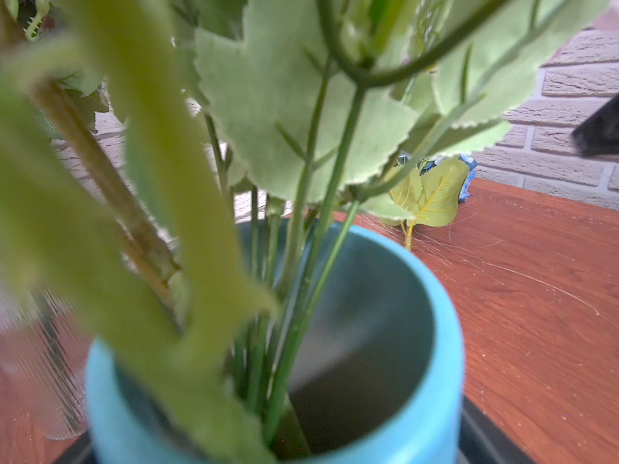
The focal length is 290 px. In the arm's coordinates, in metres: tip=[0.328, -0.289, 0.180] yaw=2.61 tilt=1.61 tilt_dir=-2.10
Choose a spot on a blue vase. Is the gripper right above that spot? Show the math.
Blue vase: at (442, 326)
Where the gripper would land: below the image
Gap right in the image ≈ 0.040 m
Gap up in the image ≈ -0.013 m (as if seen from straight overhead; perspective puts the point's pixel above the landing spot)
Image right, in the arm's axes = (cos(yaw), sin(yaw)) = (cos(2.61), sin(2.61)) = (-0.862, 0.507)
Image up, in the arm's axes = (-sin(yaw), cos(yaw)) = (-0.507, -0.862)
Move = gap right × image right + gap up × image up = 0.040 × (-0.862, 0.507) + (-0.013) × (-0.507, -0.862) = (-0.028, 0.031) m
New position = tip + move = (0.328, -0.289) + (-0.028, 0.031) = (0.300, -0.258) m
Distance to move = √((-0.028)² + 0.031²) = 0.042 m
Lined up (within 0.02 m)? 0.042 ≥ 0.02, so no
